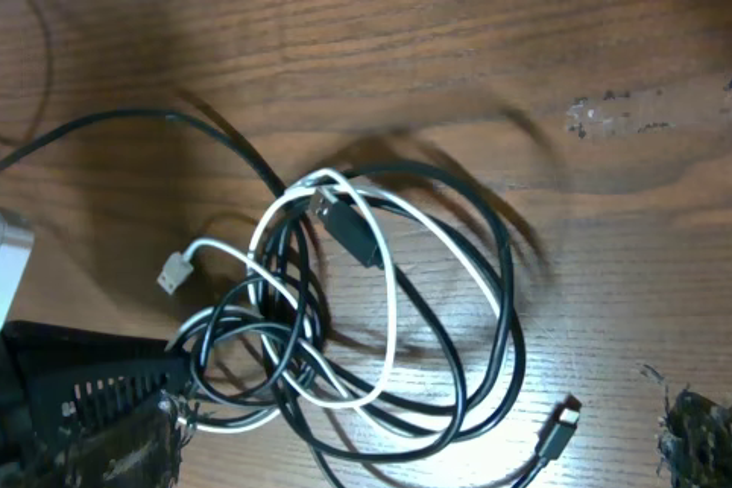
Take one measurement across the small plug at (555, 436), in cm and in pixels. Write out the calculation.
Physical span ≈ 2.8 cm
Edges: (542, 458), (572, 409)
Apparent span = √((572 - 542)² + (458 - 409)²) = 57 px
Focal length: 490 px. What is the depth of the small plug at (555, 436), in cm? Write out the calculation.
Depth = focal length × physical span / apparent span = 490 × 2.8 / 57 = 24.1 cm
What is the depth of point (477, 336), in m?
0.23
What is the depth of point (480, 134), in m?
0.21
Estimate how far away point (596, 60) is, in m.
0.19
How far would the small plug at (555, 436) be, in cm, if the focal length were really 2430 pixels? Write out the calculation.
Depth = focal length × physical span / apparent span = 2430 × 2.8 / 57 = 119.4 cm
